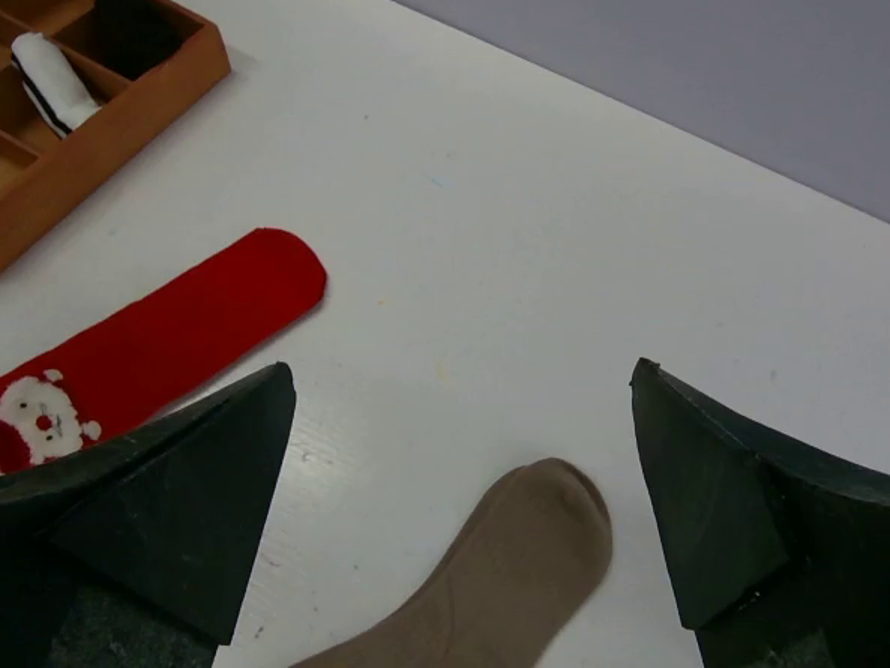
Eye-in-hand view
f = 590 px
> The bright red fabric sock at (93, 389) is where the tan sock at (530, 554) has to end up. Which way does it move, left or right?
left
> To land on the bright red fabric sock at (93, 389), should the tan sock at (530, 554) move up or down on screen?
up
